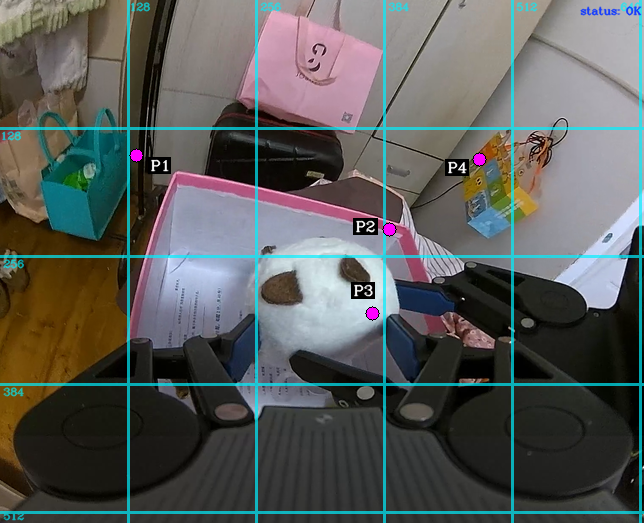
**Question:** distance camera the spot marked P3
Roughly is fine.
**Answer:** About 15 cm from the camera.

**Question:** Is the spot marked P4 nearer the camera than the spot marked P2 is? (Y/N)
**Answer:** N

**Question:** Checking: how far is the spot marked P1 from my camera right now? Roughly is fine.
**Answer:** Estimated at 95 cm.

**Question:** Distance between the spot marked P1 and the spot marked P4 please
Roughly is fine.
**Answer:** The distance is about 117 cm.

